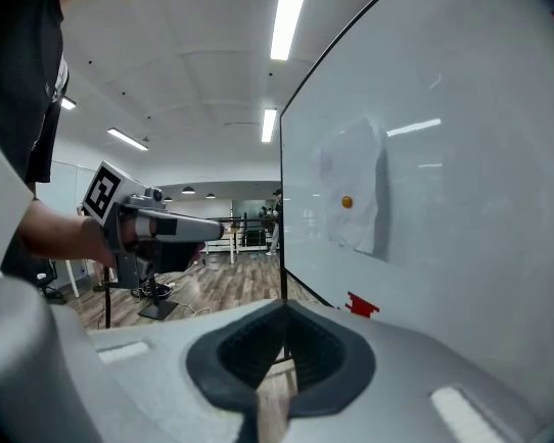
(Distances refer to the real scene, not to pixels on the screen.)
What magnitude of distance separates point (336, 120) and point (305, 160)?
0.218m

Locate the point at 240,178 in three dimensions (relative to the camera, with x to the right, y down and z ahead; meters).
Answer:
(-1.149, -1.368, 4.737)

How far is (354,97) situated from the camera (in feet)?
1.067

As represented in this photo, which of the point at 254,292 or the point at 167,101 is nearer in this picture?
the point at 254,292

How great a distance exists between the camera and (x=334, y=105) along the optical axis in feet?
1.316

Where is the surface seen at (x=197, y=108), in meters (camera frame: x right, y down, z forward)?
(-1.939, -2.715, 3.050)

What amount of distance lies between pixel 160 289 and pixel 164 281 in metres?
0.643

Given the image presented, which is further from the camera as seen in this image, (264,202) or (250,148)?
(264,202)

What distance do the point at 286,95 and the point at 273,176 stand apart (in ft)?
8.003

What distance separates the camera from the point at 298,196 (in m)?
0.667

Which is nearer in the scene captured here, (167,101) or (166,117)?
(167,101)

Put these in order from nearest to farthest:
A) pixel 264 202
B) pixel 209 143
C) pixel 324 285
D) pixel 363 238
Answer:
pixel 363 238 → pixel 324 285 → pixel 209 143 → pixel 264 202

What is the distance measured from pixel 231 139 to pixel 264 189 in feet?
6.841

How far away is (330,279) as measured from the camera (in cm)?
46.6

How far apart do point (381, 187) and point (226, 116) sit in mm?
4362

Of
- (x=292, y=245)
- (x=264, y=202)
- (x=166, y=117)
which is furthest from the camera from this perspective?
(x=264, y=202)

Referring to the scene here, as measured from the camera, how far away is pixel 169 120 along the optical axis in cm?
325.7

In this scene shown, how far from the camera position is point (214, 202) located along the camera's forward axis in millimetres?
5985

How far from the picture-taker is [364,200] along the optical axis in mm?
331

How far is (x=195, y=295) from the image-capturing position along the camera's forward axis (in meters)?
2.064

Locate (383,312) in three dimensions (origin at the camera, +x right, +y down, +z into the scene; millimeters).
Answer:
(239, 208, 273)

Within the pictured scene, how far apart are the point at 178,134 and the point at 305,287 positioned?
17.710 ft

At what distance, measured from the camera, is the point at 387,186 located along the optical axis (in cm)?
27.4
